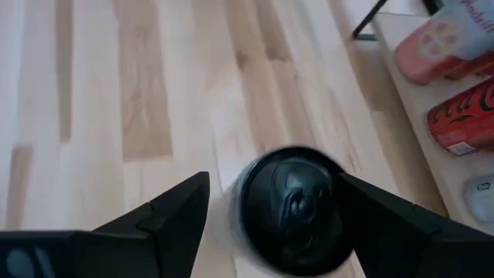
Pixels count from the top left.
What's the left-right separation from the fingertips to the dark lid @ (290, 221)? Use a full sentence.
The horizontal offset in the image from the tool tip to the dark lid @ (290, 221) is 0.6 cm right.
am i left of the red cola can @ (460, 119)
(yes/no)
yes
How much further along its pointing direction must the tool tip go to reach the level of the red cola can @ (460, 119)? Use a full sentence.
To be level with the red cola can @ (460, 119), the gripper must still advance 15.5 cm.
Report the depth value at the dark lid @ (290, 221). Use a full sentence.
The range from the camera to the dark lid @ (290, 221) is 9.8 cm.
